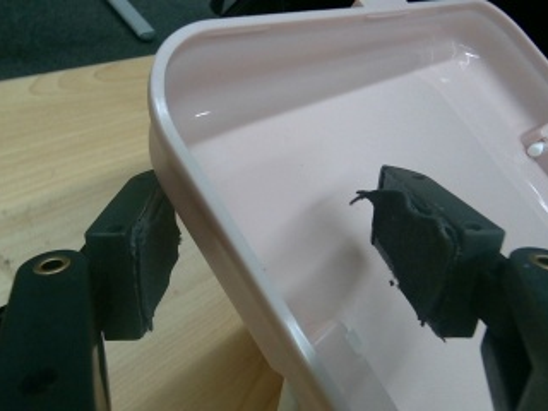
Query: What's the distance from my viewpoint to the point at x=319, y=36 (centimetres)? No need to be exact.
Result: 12 cm
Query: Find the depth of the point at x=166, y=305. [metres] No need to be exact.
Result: 0.20 m
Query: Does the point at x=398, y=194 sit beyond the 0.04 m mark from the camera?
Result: yes
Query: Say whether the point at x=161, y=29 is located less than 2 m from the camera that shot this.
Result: yes
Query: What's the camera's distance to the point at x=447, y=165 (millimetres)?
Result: 176 mm
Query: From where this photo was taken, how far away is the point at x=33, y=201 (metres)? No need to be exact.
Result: 0.20 m
